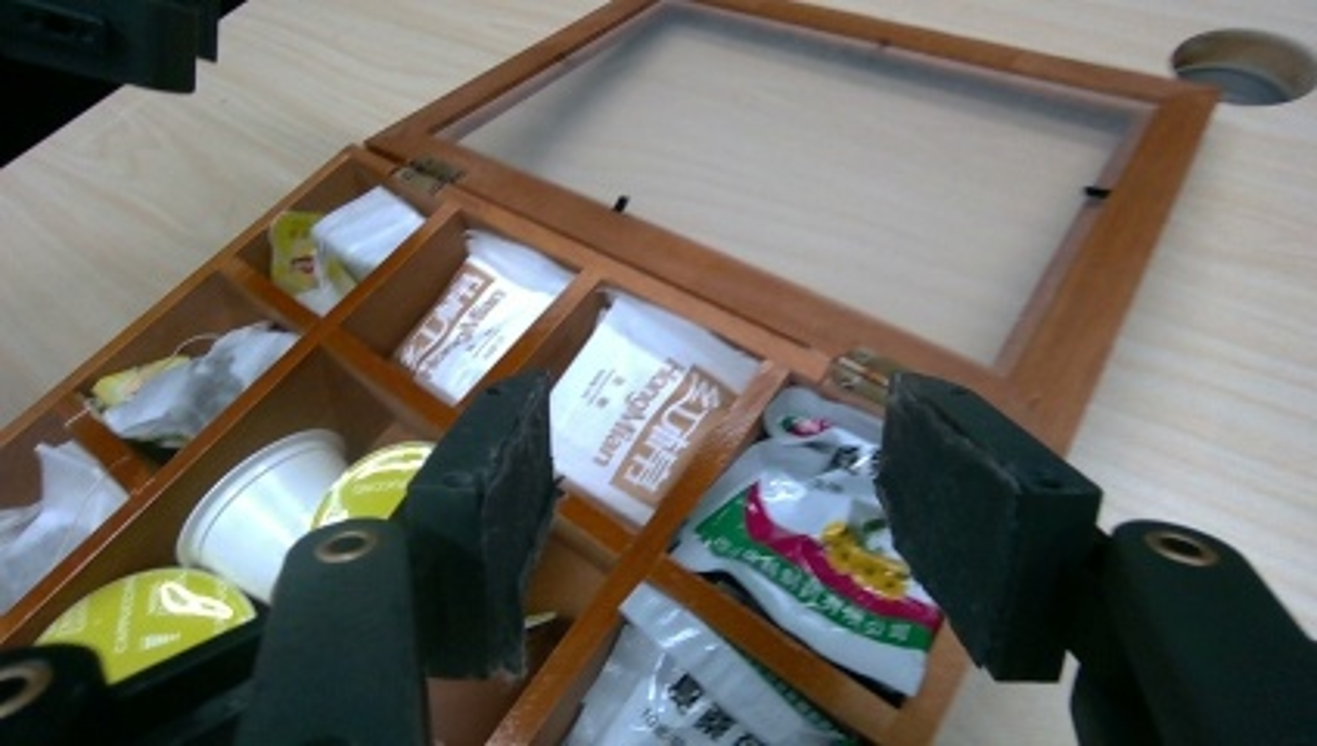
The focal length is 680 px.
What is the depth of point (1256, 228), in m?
0.229
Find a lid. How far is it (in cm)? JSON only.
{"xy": [936, 175], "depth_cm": 26.6}
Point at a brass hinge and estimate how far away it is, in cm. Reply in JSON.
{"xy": [861, 371], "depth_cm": 16.9}
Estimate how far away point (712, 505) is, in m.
0.159
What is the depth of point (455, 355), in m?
0.211
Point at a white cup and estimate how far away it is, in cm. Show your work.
Location: (250, 520)
Edge pixels: (221, 572), (302, 433)
Apparent span = sqrt((302 - 221)**2 + (572 - 433)**2) = 161 px
True span ~ 4.3 cm
Distance from the camera = focal length * true span / apparent span = 680 * 4.3 / 161 = 18.2 cm
